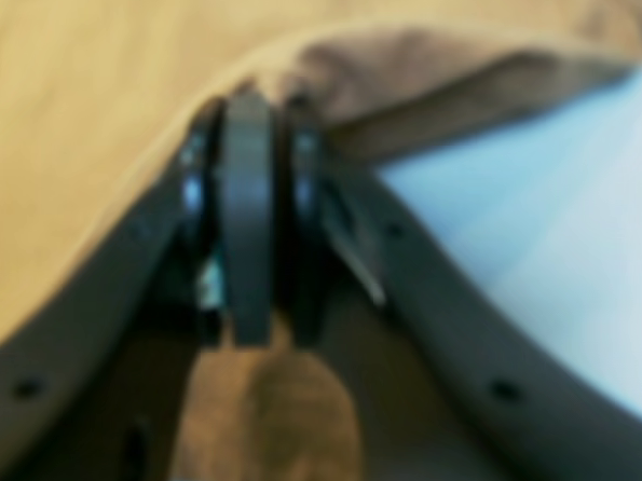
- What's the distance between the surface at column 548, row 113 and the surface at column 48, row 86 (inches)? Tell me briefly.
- About 8 inches, straight-line.
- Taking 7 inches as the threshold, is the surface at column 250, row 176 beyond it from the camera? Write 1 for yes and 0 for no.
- 0
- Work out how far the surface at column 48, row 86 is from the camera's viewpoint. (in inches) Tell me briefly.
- About 10 inches.
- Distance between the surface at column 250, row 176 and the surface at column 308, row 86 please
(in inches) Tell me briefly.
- Roughly 2 inches.
